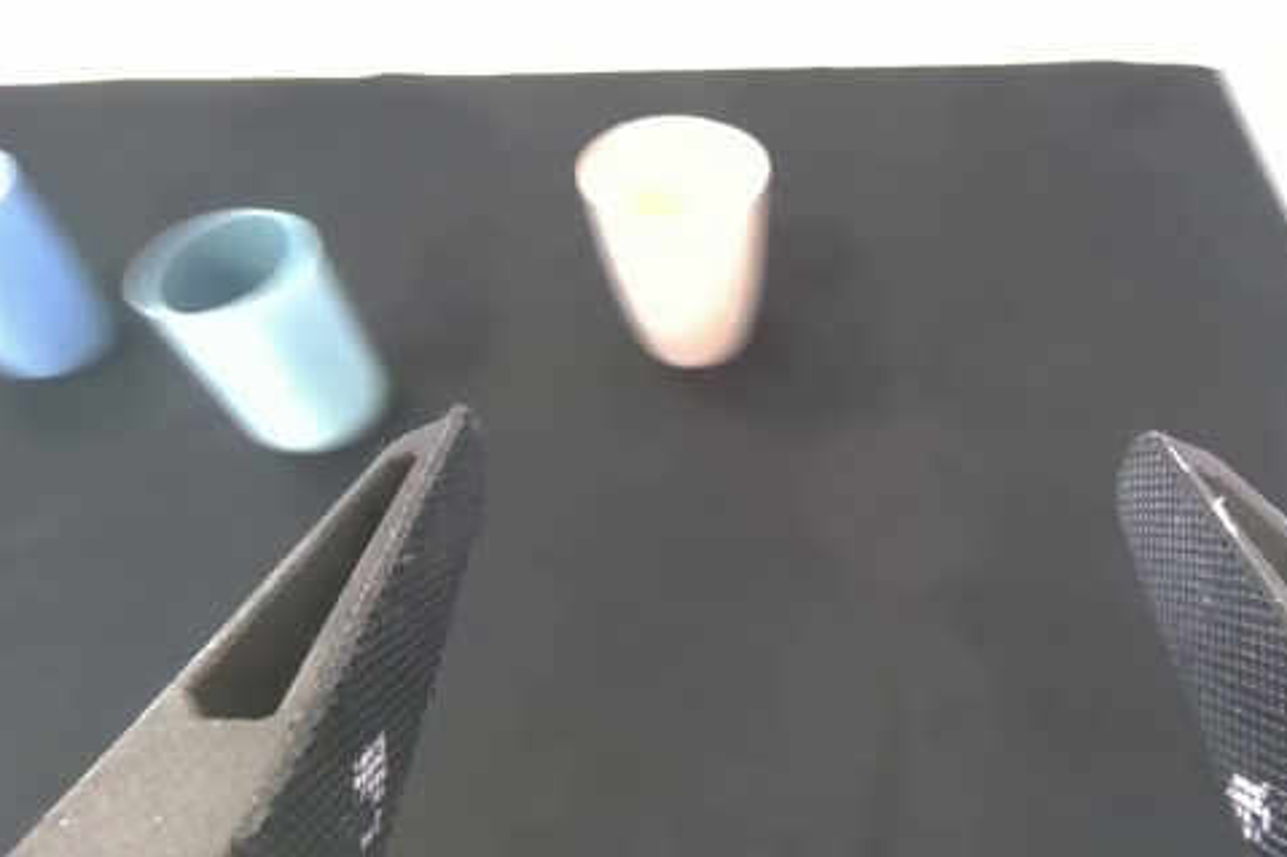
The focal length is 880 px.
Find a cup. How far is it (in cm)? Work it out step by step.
Position in the image: (673, 173)
Endpoints: (673, 116), (673, 364)
Span in pixels = 364 - 116 = 248 px
Physical span ~ 12.0 cm
Depth = focal length * physical span / span in pixels = 880 * 12.0 / 248 = 42.6 cm
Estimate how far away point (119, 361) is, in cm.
49.4
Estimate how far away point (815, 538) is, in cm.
40.1
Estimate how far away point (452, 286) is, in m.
0.513
